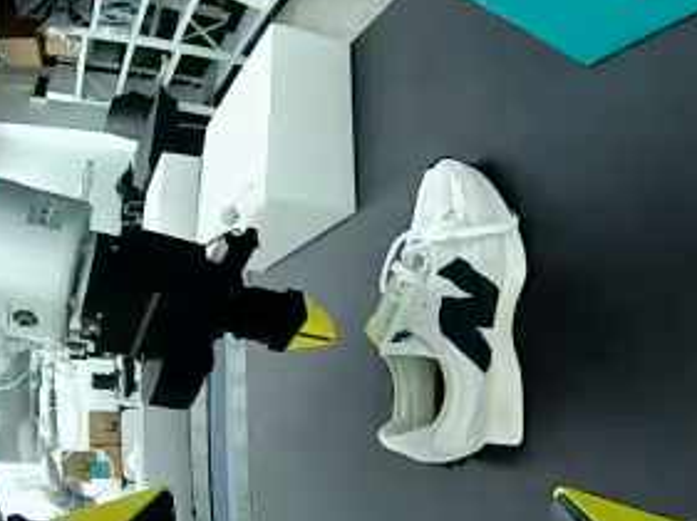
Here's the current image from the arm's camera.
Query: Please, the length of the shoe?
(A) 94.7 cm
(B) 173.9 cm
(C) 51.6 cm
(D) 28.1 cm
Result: D
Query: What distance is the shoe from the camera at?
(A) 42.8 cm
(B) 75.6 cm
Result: A
